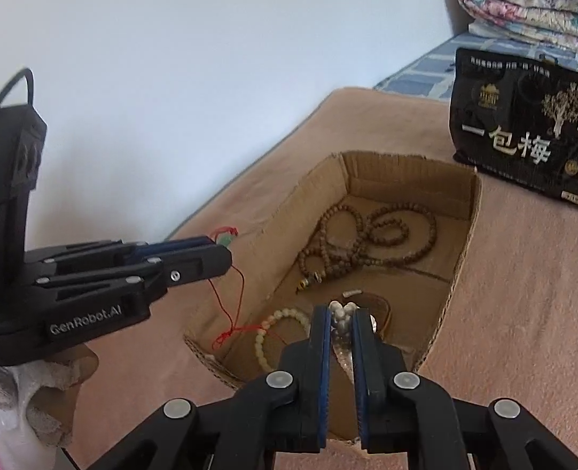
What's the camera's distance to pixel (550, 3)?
Looking through the camera, pixel (550, 3) is about 21 in away.
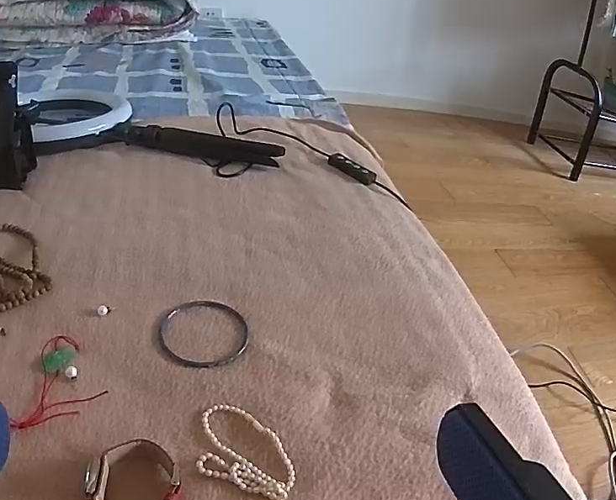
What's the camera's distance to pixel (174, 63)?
Looking through the camera, pixel (174, 63) is about 42 in away.
